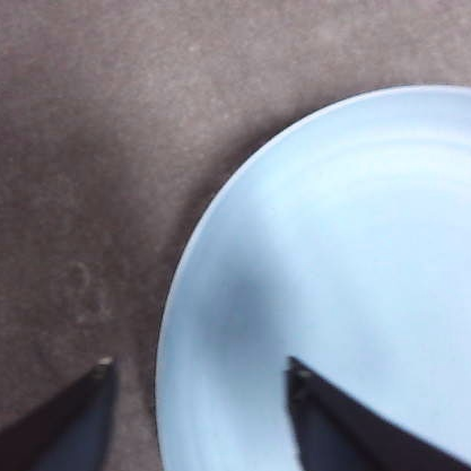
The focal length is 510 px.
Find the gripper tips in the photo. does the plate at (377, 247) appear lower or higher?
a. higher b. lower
a

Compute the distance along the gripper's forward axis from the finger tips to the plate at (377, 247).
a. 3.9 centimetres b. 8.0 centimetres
b

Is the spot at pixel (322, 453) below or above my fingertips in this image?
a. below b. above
a

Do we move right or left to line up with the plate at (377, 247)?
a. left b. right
b

